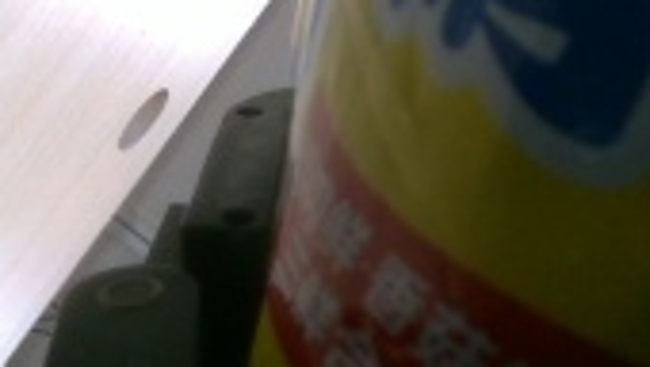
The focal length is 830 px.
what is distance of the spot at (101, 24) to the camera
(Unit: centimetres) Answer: 33.9 cm
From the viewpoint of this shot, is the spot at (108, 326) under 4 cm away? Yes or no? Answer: no
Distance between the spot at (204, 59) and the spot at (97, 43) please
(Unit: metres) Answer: 0.112 m
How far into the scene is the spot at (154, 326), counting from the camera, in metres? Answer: 0.080 m
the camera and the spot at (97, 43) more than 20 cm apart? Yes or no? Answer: yes
